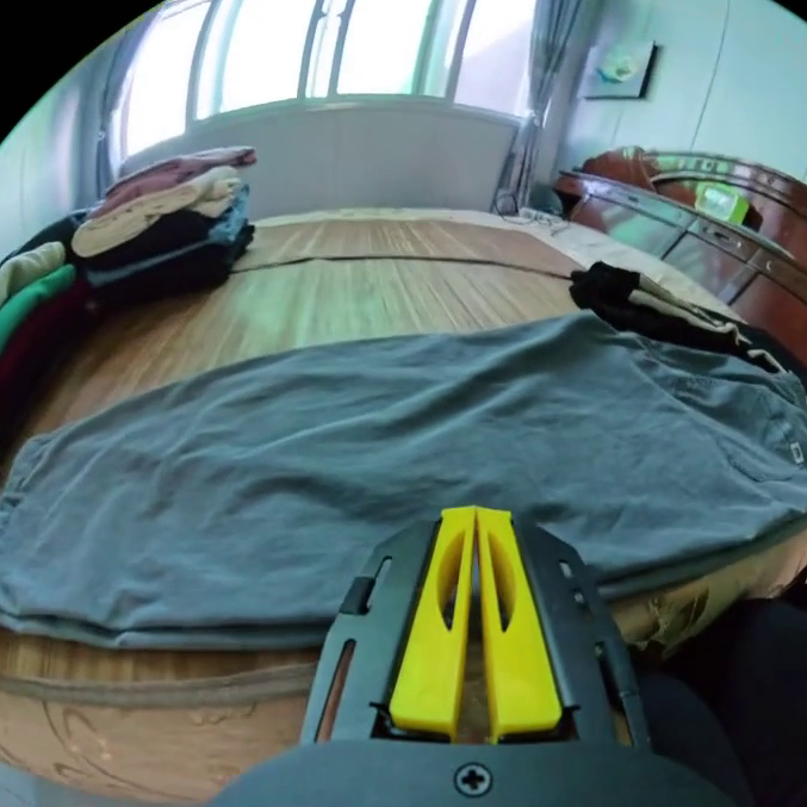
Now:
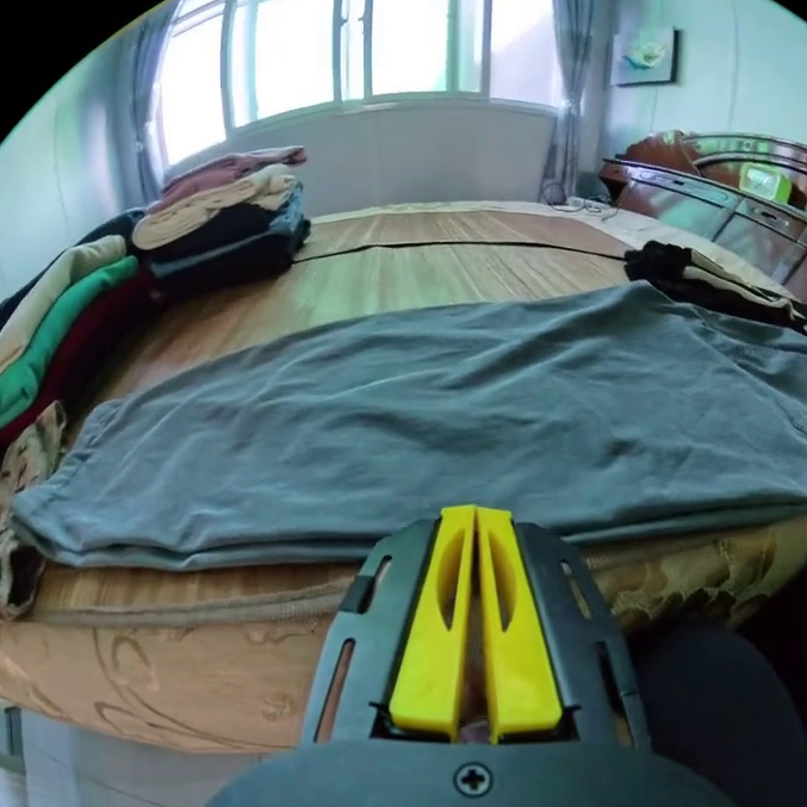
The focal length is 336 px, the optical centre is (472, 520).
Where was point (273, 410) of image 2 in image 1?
[193, 465]
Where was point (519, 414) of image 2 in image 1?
[447, 473]
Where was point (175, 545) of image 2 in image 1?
[105, 621]
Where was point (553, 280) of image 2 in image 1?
[496, 305]
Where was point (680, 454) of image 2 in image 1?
[613, 513]
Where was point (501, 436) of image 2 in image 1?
[427, 501]
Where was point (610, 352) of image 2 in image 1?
[549, 391]
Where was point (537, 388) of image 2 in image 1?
[468, 440]
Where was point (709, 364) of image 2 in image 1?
[650, 401]
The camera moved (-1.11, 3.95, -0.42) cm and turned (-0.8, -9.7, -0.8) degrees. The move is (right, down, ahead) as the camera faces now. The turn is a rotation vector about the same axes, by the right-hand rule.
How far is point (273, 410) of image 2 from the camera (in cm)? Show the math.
Match in image 1: (193, 465)
Lens distortion: too large to triangulate
Estimated depth ≈ 22.4 cm
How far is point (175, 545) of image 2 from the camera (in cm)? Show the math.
Match in image 1: (105, 621)
Lens distortion: too large to triangulate
Estimated depth ≈ 16.1 cm
